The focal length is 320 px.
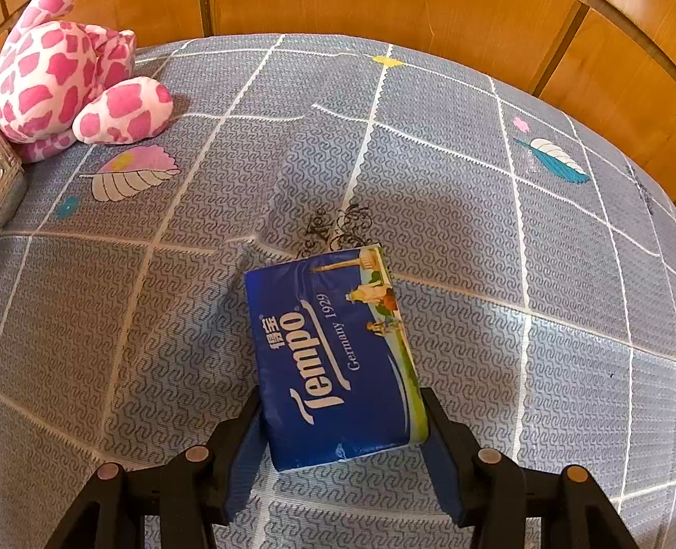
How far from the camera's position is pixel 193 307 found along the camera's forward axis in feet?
0.413

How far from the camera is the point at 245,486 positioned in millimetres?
71

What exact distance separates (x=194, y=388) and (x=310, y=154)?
0.135 m

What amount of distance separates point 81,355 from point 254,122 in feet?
0.553

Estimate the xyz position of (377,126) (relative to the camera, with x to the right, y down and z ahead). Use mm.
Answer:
(25, -97, 190)

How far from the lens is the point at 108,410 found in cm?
10.1

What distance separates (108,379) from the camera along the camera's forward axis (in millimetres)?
107

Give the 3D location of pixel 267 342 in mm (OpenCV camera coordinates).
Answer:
(-23, 22, 101)

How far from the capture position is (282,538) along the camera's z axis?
0.287 ft

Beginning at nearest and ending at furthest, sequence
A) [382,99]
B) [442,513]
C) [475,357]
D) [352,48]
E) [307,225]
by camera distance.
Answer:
[442,513]
[475,357]
[307,225]
[382,99]
[352,48]

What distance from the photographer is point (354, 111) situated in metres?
0.195

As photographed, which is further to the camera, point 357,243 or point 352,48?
point 352,48

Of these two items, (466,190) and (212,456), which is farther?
(466,190)

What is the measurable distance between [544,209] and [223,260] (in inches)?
7.89

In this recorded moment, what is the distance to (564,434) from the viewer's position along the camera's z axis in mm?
115

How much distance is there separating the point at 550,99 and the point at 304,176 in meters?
0.342

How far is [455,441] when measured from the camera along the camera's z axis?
0.076m

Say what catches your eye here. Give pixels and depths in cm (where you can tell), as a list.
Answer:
- grey checked bed sheet [555, 258]: 16.3 cm
- pink-spotted plush [61, 78]
- blue Tempo tissue pack [328, 351]: 9.9 cm
